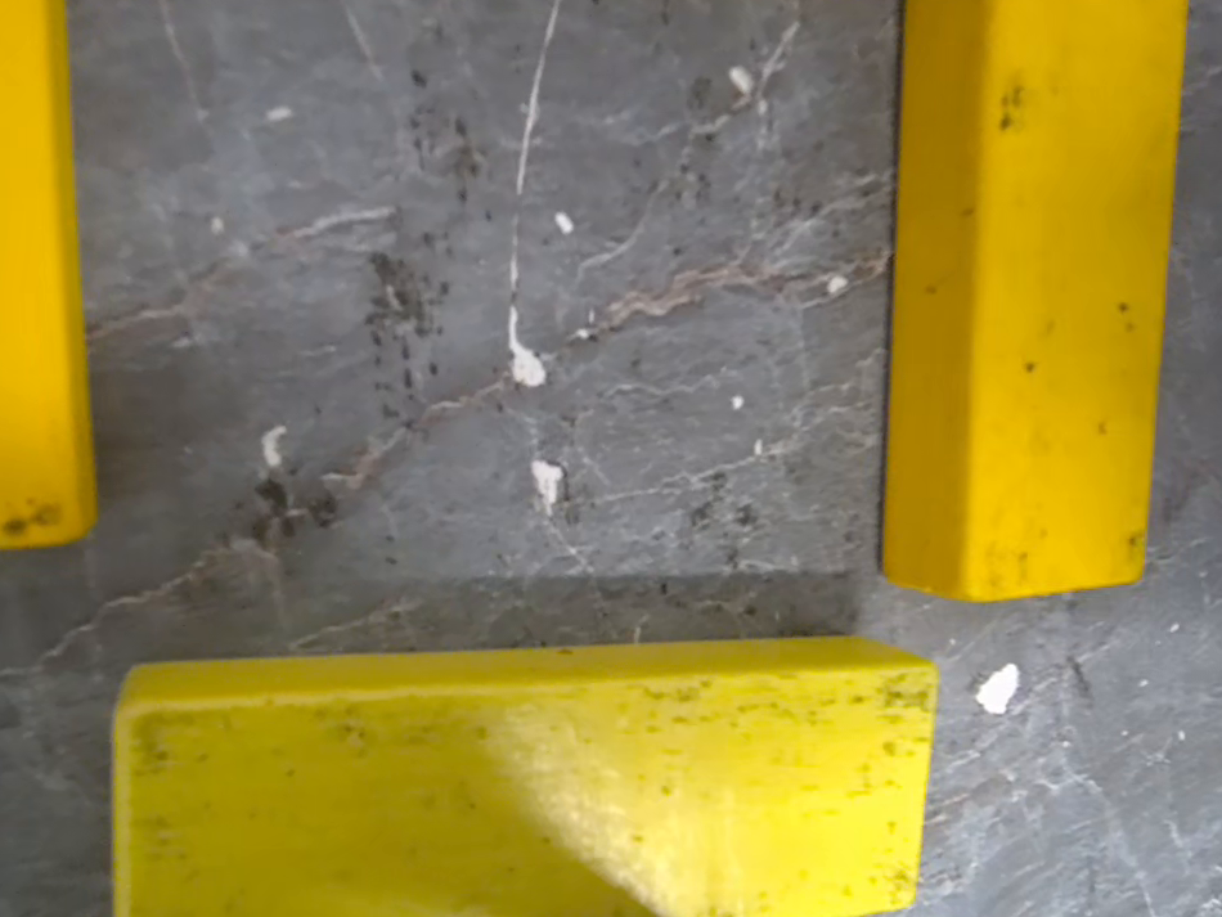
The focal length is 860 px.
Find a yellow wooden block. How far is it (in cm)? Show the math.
Position in the image: (1045, 9)
Opposite edges: (899, 185), (1171, 205)
Span in the image = sqrt((1171 - 899)^2 + (205 - 185)^2) = 273 px
Actual span ≈ 3.1 cm
Distance = focal length * actual span / span in the image = 860 * 3.1 / 273 = 9.8 cm
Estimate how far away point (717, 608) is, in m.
0.106
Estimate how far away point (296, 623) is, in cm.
9.0
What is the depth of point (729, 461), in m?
0.104
